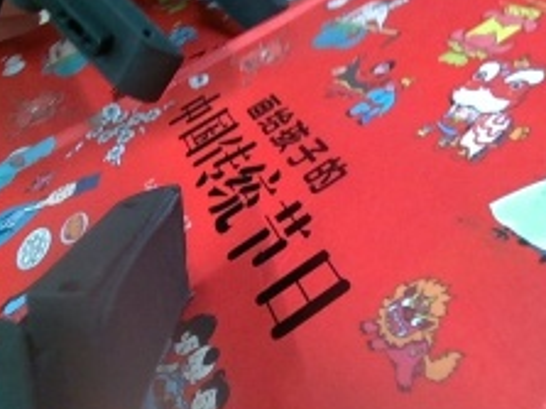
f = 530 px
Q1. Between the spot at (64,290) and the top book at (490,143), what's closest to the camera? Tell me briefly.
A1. the spot at (64,290)

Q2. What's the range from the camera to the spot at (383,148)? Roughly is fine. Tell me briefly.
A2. Approximately 4 inches.

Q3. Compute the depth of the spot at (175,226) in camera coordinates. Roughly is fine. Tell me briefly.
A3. 4 inches from the camera.

